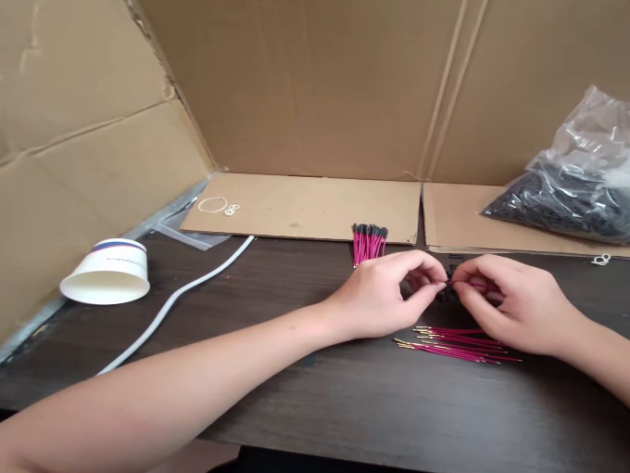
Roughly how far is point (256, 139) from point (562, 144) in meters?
0.464

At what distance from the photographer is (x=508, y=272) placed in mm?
249

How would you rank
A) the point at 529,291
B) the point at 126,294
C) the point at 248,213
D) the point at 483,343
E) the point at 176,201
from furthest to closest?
the point at 176,201 > the point at 248,213 > the point at 126,294 > the point at 483,343 > the point at 529,291

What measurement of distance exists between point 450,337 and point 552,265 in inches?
8.75

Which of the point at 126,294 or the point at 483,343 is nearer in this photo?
the point at 483,343

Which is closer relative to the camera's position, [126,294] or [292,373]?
[292,373]

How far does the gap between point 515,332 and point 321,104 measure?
45.3 centimetres

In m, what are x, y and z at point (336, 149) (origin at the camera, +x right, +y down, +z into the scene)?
(0.040, -0.192, 0.503)

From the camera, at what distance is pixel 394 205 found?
0.479m

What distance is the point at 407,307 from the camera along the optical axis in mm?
270

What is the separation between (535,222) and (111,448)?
0.549 metres

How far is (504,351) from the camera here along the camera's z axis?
10.94 inches

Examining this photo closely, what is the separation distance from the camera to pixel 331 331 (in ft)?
0.869

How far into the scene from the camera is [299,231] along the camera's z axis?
0.459 meters

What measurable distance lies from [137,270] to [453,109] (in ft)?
1.651

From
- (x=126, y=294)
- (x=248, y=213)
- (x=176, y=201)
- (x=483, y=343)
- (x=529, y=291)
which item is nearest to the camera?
(x=529, y=291)

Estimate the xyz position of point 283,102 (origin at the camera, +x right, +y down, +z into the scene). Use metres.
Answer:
(-0.042, -0.259, 0.458)

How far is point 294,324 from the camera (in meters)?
0.269

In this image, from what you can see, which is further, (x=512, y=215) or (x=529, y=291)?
(x=512, y=215)

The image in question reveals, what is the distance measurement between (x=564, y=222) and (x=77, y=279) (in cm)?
60.8

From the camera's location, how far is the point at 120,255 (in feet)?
1.266

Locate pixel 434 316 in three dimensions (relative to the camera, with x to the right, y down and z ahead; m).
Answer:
(0.162, 0.144, 0.373)

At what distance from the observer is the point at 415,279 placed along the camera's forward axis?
0.321 meters
